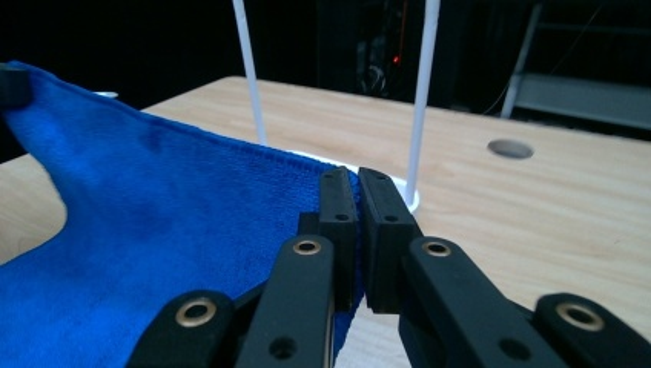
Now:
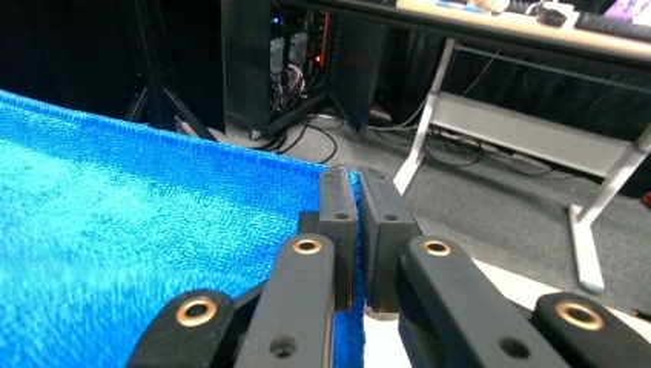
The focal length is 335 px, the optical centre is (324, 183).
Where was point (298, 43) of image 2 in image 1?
[378, 46]
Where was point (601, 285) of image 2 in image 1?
out of view
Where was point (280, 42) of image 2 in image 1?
[362, 45]
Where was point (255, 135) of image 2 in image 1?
hidden
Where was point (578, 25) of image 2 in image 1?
out of view
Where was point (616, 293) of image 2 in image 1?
out of view
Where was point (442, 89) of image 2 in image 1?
[526, 70]
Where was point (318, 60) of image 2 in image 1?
[396, 61]
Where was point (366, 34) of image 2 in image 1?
[444, 27]
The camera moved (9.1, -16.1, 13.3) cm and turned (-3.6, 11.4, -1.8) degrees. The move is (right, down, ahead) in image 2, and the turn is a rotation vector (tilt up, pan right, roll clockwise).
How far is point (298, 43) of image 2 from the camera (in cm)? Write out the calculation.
In image 1: (378, 46)
Lens distortion: small
Without the rotation = (378, 46) rotated by (3.6, -11.4, 1.8) degrees = (316, 24)
Shift in y = 24 - 43 = -19 px
Pixels from centre = 24 - 183 = -159 px
Depth = (focal length * move down - pixels from centre * move ahead) / shift = (335 * (-16.1) - (-159) * 13.3) / (-19) = (-5393.5 - (-2114.7)) / (-19) = -3278.8 / (-19) = 172.6 cm
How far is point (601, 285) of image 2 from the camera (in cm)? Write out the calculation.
In image 1: out of view, so can't triangulate
Estimated depth: about 111.6 cm
